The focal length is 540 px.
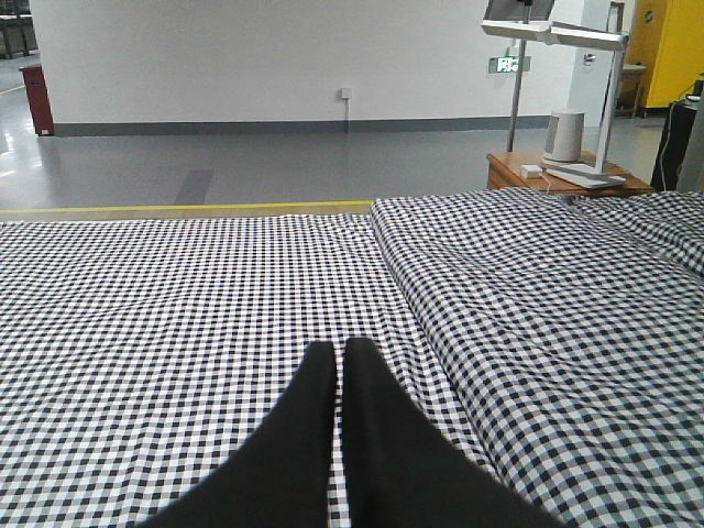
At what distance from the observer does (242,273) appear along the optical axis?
1.167 meters

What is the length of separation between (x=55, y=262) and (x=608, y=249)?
1.210m

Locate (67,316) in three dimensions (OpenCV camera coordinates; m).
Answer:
(-0.510, 0.138, 1.034)

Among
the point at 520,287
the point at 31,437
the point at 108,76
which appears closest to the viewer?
the point at 31,437

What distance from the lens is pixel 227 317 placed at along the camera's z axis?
3.369ft

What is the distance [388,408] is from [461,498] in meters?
0.025

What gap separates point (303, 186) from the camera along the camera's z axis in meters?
3.393

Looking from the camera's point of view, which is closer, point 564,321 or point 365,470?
point 365,470

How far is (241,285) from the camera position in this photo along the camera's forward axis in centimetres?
111.2

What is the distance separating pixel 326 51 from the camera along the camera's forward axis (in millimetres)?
4501

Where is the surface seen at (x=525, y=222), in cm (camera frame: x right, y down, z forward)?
(41.3, -4.4, 121.4)

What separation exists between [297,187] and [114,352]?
2515mm

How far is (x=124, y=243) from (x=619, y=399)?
1.160 meters

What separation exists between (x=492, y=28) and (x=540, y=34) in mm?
196

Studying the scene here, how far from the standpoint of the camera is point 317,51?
14.745 ft

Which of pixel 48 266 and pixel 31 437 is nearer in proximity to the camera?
pixel 31 437

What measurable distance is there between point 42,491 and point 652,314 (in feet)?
2.858

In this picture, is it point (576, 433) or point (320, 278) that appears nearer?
point (576, 433)

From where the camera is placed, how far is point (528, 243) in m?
1.128

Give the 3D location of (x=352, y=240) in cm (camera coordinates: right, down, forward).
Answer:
(3.3, -0.5, 132.5)

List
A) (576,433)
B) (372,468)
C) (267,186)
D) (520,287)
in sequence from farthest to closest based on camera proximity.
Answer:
(267,186) > (520,287) > (576,433) > (372,468)

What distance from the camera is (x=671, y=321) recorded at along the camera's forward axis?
816mm

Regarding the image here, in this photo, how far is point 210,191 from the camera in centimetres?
331.5
